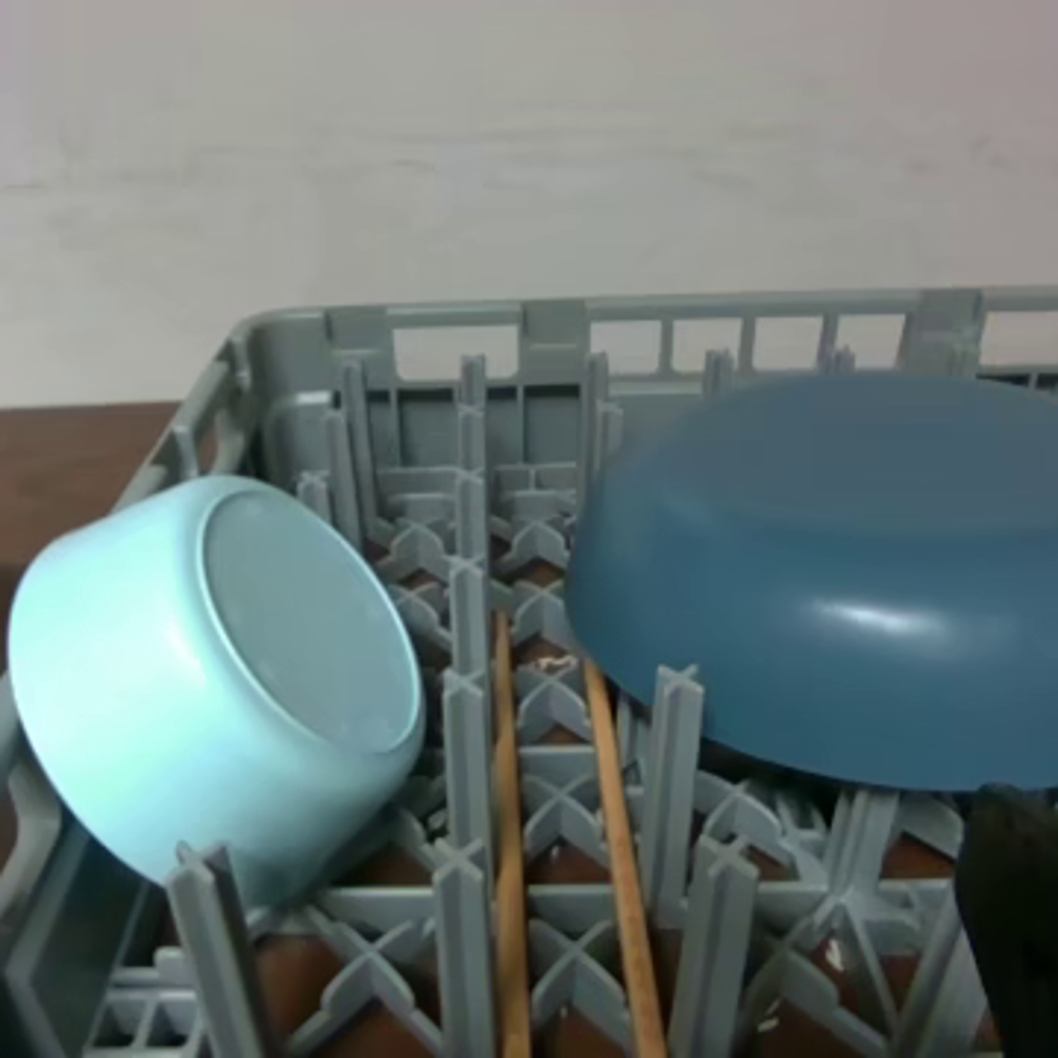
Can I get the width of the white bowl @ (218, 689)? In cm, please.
10.4
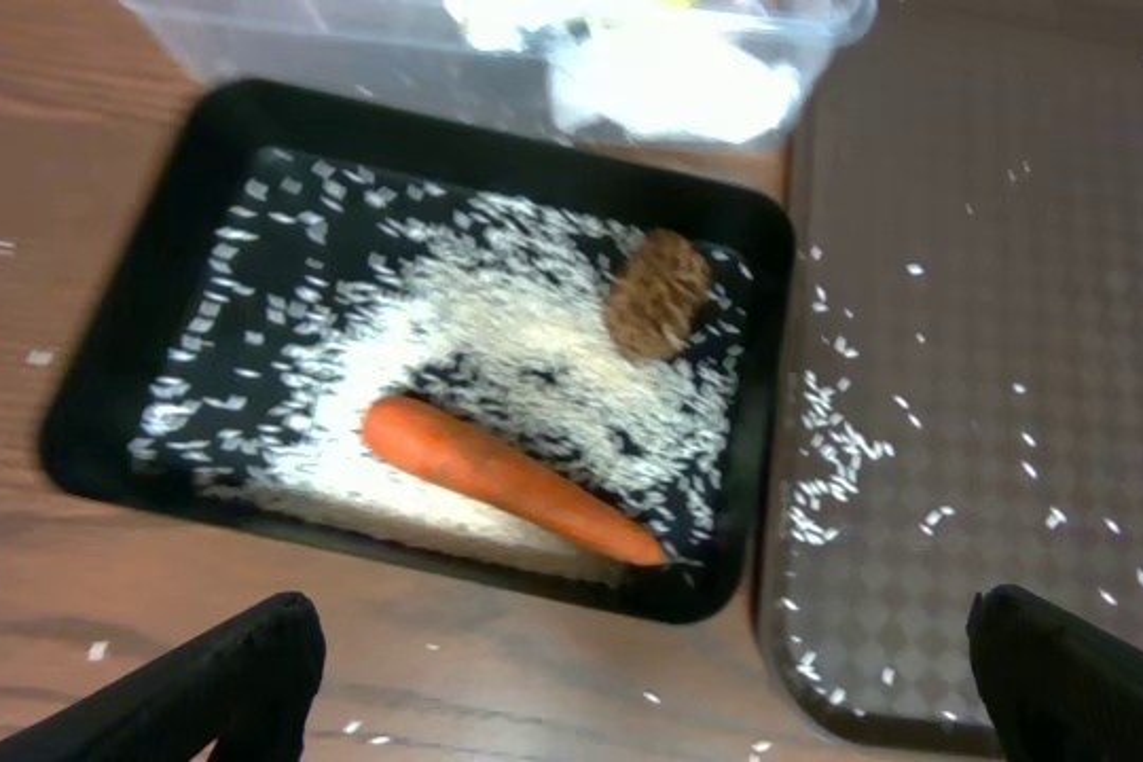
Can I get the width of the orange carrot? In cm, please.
2.3
